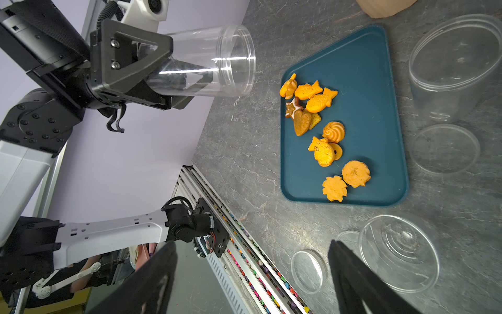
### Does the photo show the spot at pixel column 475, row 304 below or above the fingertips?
below

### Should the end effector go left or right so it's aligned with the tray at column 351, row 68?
right

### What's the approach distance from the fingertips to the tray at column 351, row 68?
~32.0 cm

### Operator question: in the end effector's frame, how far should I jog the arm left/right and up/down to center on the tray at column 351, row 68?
19.2 cm to the right, 7.2 cm up

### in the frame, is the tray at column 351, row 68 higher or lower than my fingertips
higher

